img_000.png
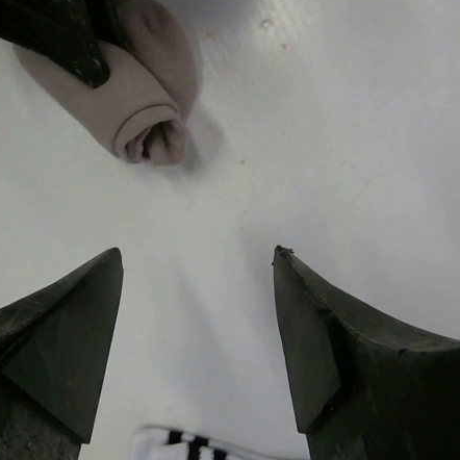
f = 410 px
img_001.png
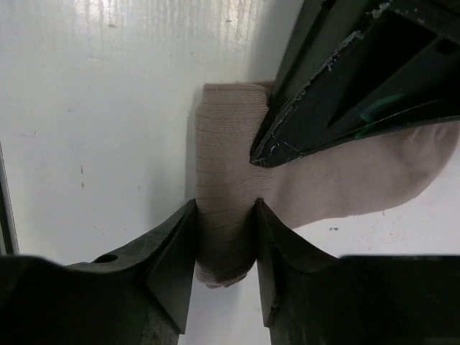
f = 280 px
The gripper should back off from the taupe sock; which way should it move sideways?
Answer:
left
